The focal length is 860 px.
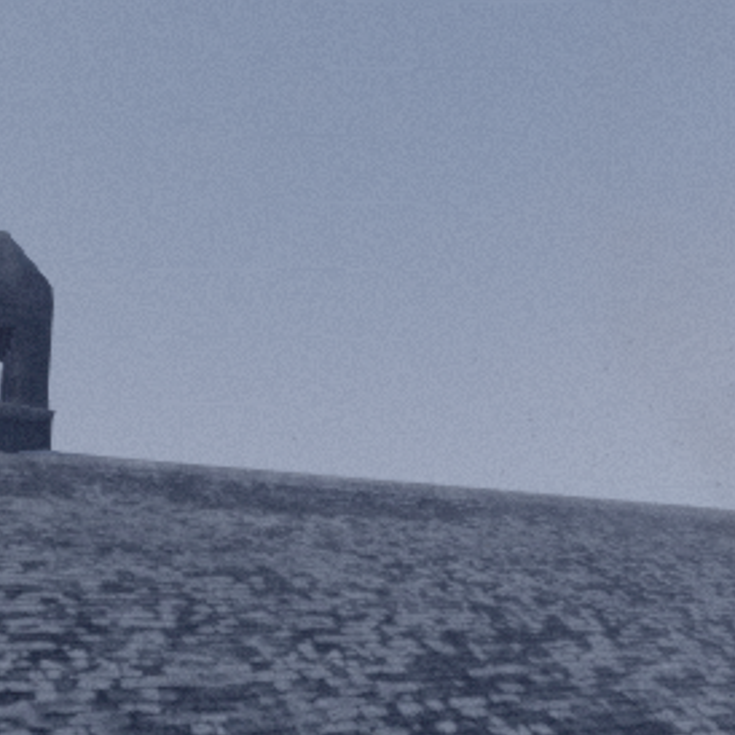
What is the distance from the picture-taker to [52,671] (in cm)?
845

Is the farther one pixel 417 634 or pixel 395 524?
pixel 395 524

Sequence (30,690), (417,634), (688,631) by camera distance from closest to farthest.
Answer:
(30,690) → (417,634) → (688,631)

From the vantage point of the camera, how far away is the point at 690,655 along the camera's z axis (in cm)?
1242

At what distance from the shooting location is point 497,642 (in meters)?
11.4

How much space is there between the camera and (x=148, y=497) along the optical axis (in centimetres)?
1346

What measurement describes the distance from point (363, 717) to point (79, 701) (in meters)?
2.86

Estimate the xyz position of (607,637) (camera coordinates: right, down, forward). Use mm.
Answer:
(3561, 4025, 12382)

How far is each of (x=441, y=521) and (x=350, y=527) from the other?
2.13 meters

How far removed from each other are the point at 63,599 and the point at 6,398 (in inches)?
200

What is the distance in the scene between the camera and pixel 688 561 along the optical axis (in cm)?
1676

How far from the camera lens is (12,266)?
578 inches

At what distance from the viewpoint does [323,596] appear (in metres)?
11.5

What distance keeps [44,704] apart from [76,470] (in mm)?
5775

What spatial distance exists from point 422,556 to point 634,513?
24.7 feet

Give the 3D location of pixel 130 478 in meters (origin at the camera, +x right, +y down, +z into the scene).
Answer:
(-3.71, 1.81, 13.65)

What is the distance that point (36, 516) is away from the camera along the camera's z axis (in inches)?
465

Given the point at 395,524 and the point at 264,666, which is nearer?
the point at 264,666

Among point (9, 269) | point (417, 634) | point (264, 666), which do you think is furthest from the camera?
point (9, 269)

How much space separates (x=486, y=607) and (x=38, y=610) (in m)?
6.16

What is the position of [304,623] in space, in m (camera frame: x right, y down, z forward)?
(-0.77, 3.25, 10.69)

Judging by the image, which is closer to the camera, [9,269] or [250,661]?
[250,661]

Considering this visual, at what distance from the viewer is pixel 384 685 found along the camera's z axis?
31.8 ft
